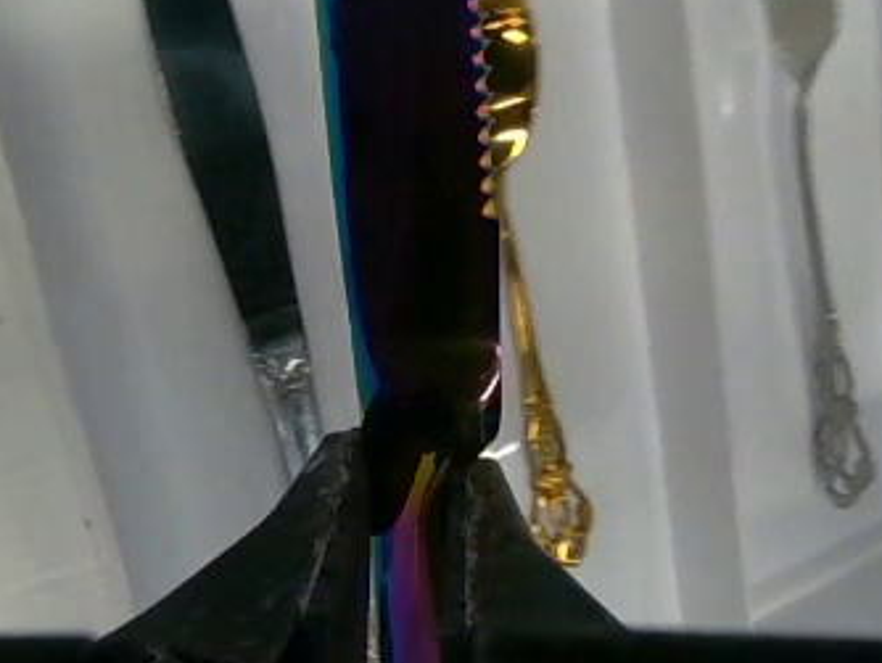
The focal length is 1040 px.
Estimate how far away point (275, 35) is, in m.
0.23
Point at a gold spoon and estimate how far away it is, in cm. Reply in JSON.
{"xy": [513, 56], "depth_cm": 24.1}
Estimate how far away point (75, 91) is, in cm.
21.4
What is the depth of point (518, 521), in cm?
11.2
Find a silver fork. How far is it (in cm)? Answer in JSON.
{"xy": [801, 112], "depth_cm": 30.9}
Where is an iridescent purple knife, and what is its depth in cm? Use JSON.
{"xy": [405, 112], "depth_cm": 12.2}
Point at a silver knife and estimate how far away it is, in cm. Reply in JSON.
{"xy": [217, 136], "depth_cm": 22.8}
